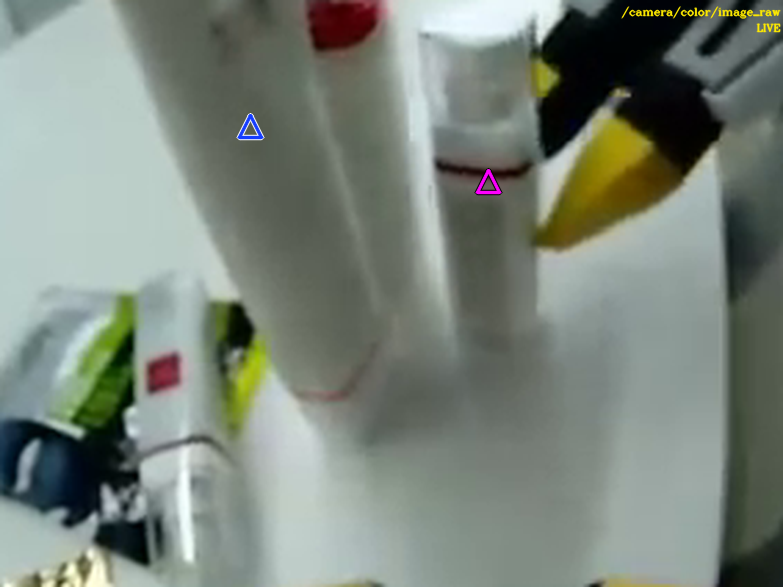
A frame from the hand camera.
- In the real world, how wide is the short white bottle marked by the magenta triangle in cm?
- ~2.7 centimetres
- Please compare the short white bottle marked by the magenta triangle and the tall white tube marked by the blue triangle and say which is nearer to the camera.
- The tall white tube
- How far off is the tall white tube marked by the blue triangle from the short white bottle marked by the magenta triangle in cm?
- ~7.3 centimetres
